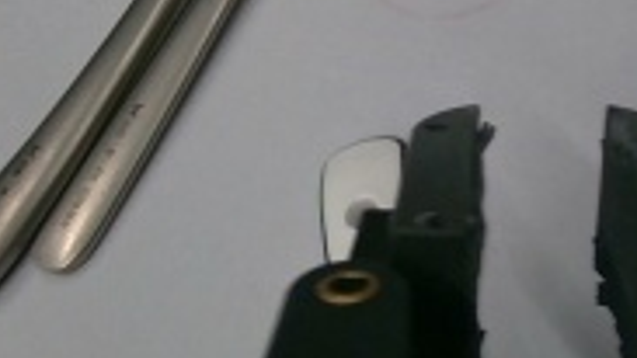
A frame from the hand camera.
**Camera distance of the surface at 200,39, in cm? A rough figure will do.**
Approximately 18 centimetres

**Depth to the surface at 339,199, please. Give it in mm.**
Approximately 150 millimetres

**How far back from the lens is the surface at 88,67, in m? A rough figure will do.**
Approximately 0.18 metres

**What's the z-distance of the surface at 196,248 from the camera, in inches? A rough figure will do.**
Approximately 6 inches

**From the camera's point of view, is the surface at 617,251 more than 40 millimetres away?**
Yes

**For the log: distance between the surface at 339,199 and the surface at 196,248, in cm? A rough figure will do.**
Approximately 3 centimetres

